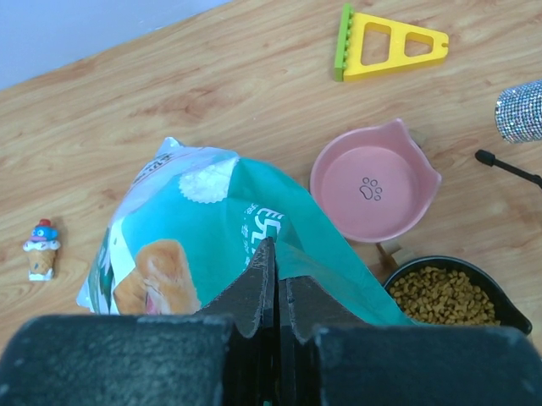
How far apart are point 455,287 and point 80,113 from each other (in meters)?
0.552

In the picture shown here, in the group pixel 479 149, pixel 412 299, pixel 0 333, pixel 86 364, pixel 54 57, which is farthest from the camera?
pixel 54 57

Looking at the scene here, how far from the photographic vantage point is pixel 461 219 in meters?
0.404

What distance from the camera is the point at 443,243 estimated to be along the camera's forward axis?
1.316 ft

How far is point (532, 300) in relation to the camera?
369 millimetres

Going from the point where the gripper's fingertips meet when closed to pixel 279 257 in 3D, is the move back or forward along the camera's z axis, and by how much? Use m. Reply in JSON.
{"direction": "back", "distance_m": 0.027}

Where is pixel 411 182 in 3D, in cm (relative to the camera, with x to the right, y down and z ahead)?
(15.5, -2.3, 40.0)

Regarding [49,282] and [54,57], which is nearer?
[49,282]

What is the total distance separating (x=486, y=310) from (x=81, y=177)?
0.528 meters

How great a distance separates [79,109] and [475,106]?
54.9 centimetres

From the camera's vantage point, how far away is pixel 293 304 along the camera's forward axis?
84mm

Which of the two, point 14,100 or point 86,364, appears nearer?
point 86,364

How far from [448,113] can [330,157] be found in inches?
6.26

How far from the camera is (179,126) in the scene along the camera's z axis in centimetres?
51.1

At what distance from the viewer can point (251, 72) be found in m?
0.510

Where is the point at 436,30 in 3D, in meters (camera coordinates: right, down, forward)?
(0.215, -0.224, 0.468)

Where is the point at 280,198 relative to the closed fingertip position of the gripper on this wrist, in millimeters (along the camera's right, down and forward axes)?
(3, -21, 51)

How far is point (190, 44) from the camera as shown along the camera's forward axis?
21.37 inches

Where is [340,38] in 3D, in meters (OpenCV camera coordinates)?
(0.089, -0.209, 0.463)

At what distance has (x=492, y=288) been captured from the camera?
33.7 centimetres

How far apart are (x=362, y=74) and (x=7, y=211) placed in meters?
0.532

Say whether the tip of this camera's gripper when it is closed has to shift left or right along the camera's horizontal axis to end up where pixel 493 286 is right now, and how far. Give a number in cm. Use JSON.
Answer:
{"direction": "right", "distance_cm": 20.7}

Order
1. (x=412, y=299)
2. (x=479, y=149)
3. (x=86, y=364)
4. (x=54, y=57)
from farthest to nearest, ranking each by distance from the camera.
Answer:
(x=54, y=57), (x=479, y=149), (x=412, y=299), (x=86, y=364)

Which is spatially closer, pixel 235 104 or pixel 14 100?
pixel 235 104

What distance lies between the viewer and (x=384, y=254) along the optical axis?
402 mm

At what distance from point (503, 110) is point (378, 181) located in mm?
180

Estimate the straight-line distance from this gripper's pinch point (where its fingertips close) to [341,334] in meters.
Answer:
0.116
